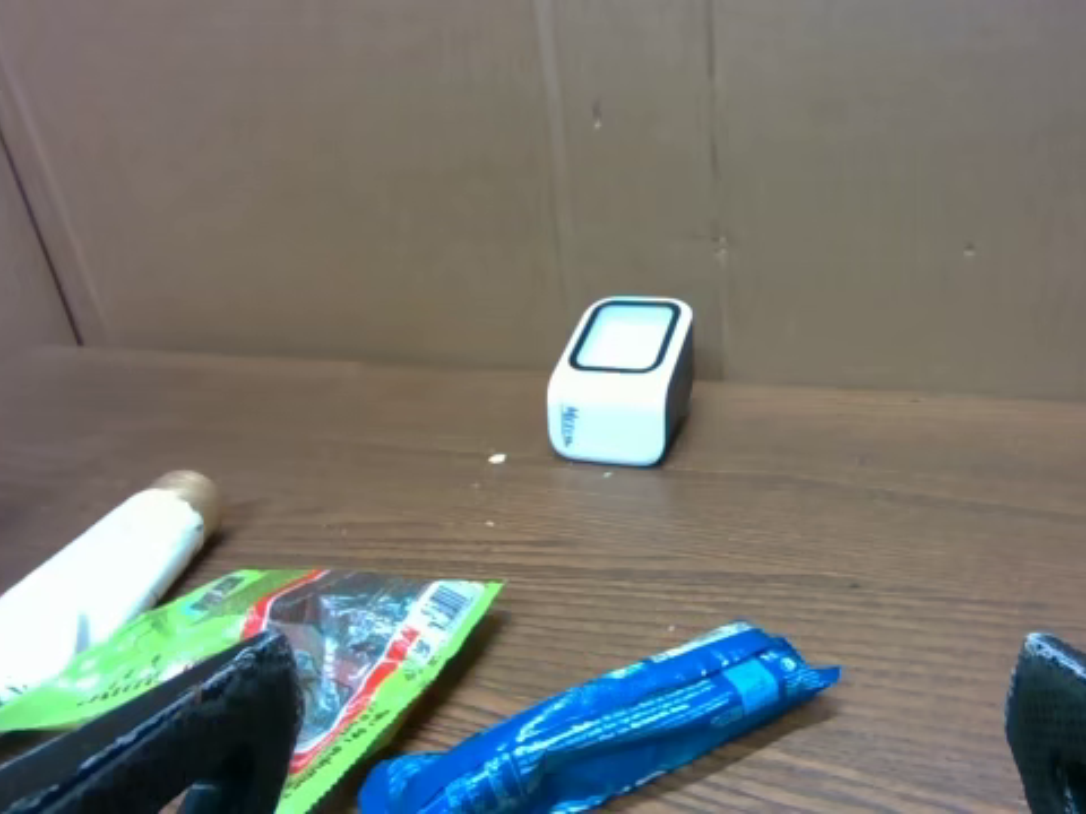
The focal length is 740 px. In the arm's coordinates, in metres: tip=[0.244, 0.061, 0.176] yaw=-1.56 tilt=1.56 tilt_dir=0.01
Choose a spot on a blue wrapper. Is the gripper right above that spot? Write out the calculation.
Blue wrapper: pixel (609, 722)
Where the gripper would land: below the image
Offset right in the image ≈ -0.027 m
Offset up in the image ≈ 0.125 m
Image right, in the arm's axes = (cos(yaw), sin(yaw)) = (cos(-1.56), sin(-1.56)) = (0.011, -1.000)
Image up, in the arm's axes = (-sin(yaw), cos(yaw)) = (1.000, 0.011)
Move = offset right × image right + offset up × image up = -0.027 × (0.011, -1.000) + 0.125 × (1.000, 0.011) = (0.125, 0.028) m
Goal = tip + move = (0.244, 0.061) + (0.125, 0.028) = (0.369, 0.089) m
Length of the move = √(0.125² + 0.028²) = 0.128 m
Lined up (within 0.02 m)? 0.128 ≥ 0.02, so no
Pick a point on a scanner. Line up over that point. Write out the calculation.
Scanner: pixel (621, 378)
Where the gripper would land: below the image
Offset right in the image ≈ -0.033 m
Offset up in the image ≈ 0.407 m
Image right, in the arm's axes = (cos(yaw), sin(yaw)) = (cos(-1.56), sin(-1.56)) = (0.011, -1.000)
Image up, in the arm's axes = (-sin(yaw), cos(yaw)) = (1.000, 0.011)
Move = offset right × image right + offset up × image up = -0.033 × (0.011, -1.000) + 0.407 × (1.000, 0.011) = (0.407, 0.037) m
Goal = tip + move = (0.244, 0.061) + (0.407, 0.037) = (0.651, 0.098) m
Length of the move = √(0.407² + 0.037²) = 0.409 m
Lined up already (within 0.02 m)? 0.409 ≥ 0.02, so no
